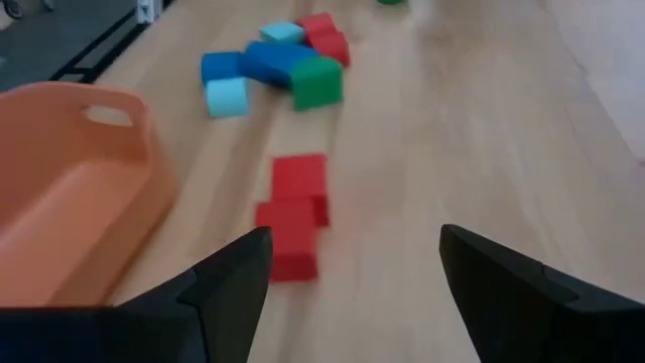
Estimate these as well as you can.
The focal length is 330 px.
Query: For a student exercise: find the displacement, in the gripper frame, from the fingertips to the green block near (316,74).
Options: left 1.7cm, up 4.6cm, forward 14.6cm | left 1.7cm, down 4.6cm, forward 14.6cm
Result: left 1.7cm, up 4.6cm, forward 14.6cm
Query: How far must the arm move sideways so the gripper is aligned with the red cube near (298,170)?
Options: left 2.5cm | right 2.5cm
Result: left 2.5cm
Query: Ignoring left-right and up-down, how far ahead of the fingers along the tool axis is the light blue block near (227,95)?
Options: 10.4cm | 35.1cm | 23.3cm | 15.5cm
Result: 15.5cm
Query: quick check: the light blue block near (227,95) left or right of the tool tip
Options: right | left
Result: left
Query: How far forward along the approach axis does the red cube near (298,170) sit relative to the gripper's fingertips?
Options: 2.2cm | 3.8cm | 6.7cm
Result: 6.7cm
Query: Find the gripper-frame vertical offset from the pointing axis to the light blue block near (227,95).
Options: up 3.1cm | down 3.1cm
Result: up 3.1cm
